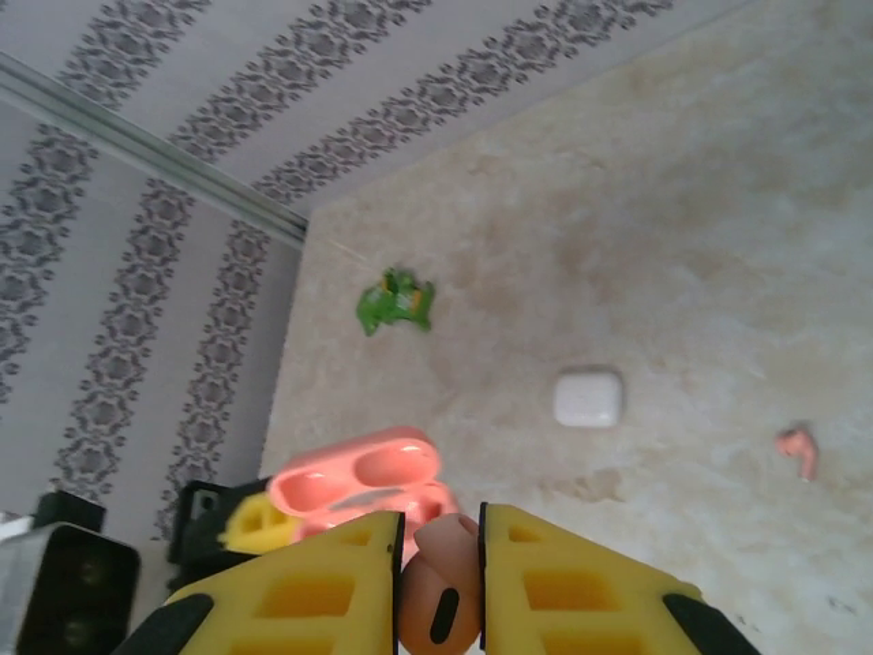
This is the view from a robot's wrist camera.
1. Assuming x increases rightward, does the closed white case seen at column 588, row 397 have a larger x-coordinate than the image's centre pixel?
yes
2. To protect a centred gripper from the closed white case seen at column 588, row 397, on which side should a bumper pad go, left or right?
right
